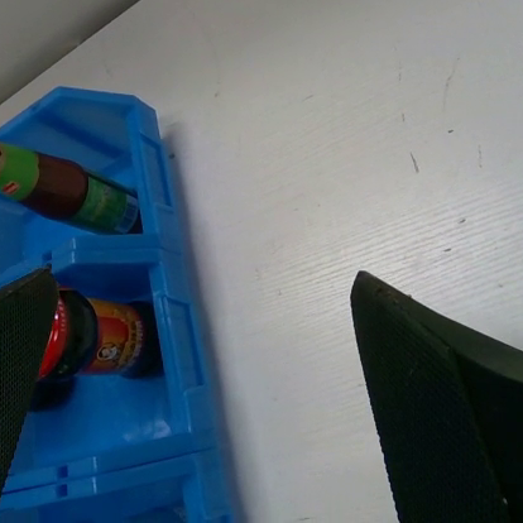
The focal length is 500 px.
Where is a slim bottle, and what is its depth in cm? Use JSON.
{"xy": [51, 185], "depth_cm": 38.6}
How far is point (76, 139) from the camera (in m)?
0.474
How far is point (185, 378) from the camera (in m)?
0.364
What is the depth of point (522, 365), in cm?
8.0
